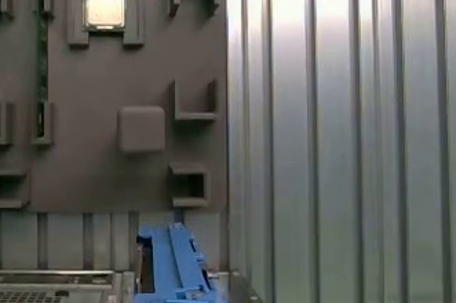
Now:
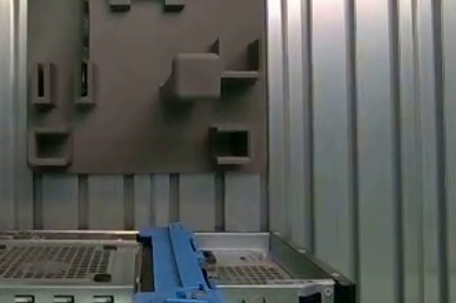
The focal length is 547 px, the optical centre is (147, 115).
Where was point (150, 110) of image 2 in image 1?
[109, 149]
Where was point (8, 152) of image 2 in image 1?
out of view
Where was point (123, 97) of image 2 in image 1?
[81, 135]
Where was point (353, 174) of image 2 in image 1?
[313, 211]
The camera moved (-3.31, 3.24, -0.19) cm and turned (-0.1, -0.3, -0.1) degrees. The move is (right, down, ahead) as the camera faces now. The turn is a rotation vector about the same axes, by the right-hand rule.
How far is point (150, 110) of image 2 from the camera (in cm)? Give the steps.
Same point in image 1: (109, 149)
Lens distortion: small
Without the rotation = (109, 149) rotated by (0.1, 0.3, 0.1) degrees = (112, 148)
Disparity in x = 112 - 150 = -38 px
Pixels from centre = 112 - 147 = -35 px
Depth = (focal length × move right - pixels from centre × move ahead) / disparity = (547 × (-3.31) - (-35) × (-0.19)) / (-38) = (-1810.57 - 6.65) / (-38) = -1817.22 / (-38) = 47.8 cm
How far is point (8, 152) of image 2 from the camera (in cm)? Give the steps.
Same point in image 1: out of view, so can't triangulate
Estimated depth ≈ 47.4 cm
